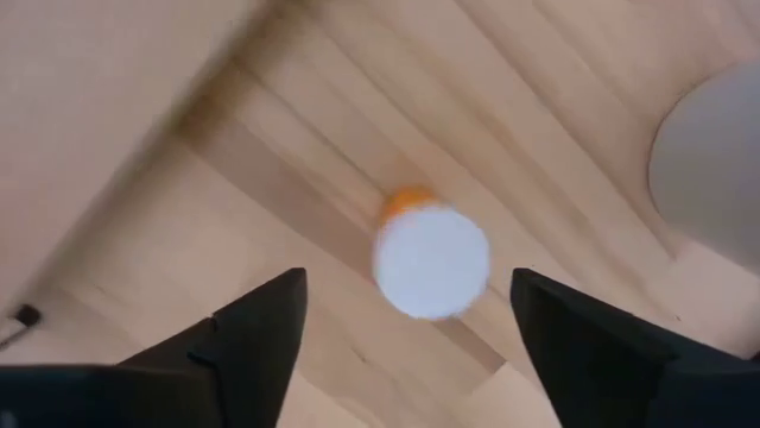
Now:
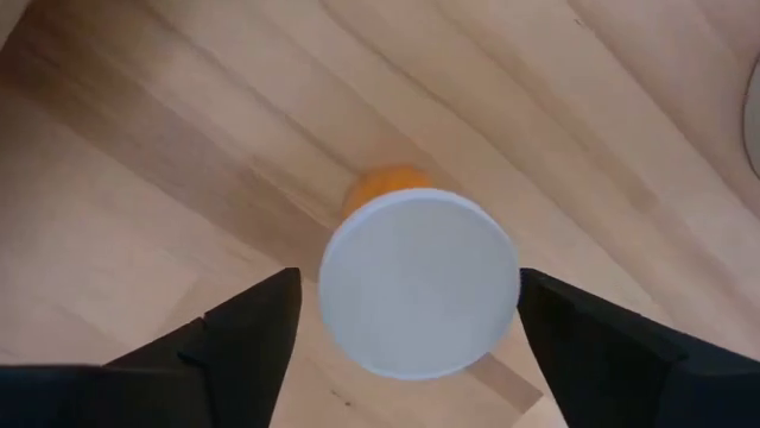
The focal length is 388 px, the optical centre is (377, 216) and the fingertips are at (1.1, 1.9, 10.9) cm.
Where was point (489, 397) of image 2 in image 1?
[465, 359]
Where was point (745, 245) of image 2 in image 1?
[652, 259]
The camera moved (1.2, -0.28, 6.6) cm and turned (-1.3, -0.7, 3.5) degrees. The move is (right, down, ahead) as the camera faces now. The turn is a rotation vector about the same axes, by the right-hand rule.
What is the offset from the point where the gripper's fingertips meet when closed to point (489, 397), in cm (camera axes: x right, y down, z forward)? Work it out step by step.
Same point in image 1: (465, 359)
Lens distortion: small
Corrected for the turn = (465, 359) rotated by (1.3, 0.7, -3.5) degrees = (478, 344)
Shift in y = 344 - 397 = -53 px
Pixels from centre = 344 - 216 = 128 px
Depth = (focal length × move down - pixels from centre × move ahead) / shift = (388 × (-0.28) - 128 × 6.6) / (-53) = (-108.64 - 844.8) / (-53) = -953.44 / (-53) = 18.0 cm
Right of the camera = (x - centre x) × depth / focal length = (489 - 377) × 18.0 / 388 = 5.2 cm
Down from the camera = (y - centre y) × depth / focal length = (397 - 216) × 18.0 / 388 = 8.4 cm
Offset = (right, down, depth) - fingertips = (5.2, 8.4, 18.0) - (1.1, 1.9, 10.9) = (4.1, 6.5, 7.1) cm
Between the fingers? no
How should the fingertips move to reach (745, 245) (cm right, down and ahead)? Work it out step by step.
Same point in image 1: (652, 259)
Lens distortion: small
Corrected for the turn = (652, 259) rotated by (1.3, 0.7, -3.5) degrees = (661, 233)
Shift in x = 661 - 745 = -84 px
Pixels from centre = 661 - 377 = 284 px
Depth = (focal length × move right - pixels from centre × move ahead) / shift = (388 × 1.2 - 284 × 6.6) / (-84) = (465.6 - 1874.4) / (-84) = -1408.8 / (-84) = 16.8 cm
Right of the camera ≈ 16.1 cm
Down from the camera ≈ 1.3 cm
Offset = (right, down, depth) - fingertips = (16.1, 1.3, 16.8) - (1.1, 1.9, 10.9) = (15.0, -0.6, 5.9) cm
Between the fingers? no
